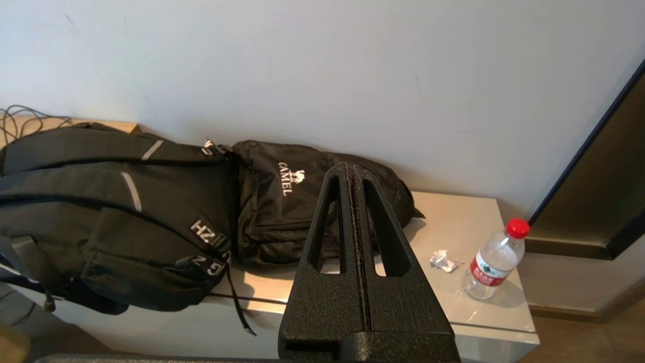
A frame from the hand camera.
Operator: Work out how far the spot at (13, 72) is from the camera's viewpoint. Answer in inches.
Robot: About 30.7 in.
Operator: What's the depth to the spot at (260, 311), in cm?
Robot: About 66.6 cm.
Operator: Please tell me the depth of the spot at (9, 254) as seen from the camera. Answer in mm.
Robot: About 484 mm.
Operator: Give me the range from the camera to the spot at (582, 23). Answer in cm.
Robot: About 53.8 cm.
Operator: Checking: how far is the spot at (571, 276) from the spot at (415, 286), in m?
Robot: About 1.275 m.
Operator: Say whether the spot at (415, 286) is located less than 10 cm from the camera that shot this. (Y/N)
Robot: Y.
